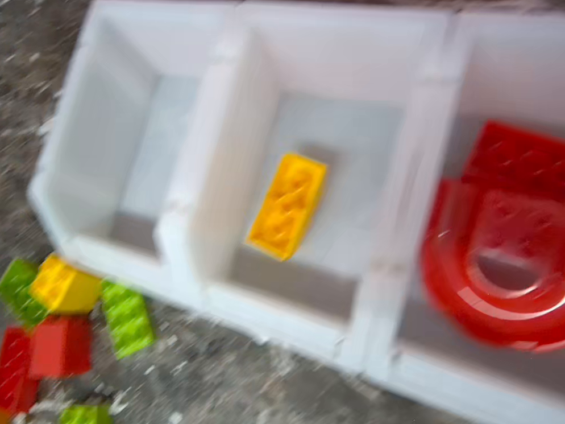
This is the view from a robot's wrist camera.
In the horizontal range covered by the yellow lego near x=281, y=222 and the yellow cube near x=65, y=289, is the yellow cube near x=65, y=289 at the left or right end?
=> Left.
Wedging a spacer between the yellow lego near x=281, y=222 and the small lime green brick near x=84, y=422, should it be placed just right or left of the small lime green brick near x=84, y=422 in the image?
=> Right.
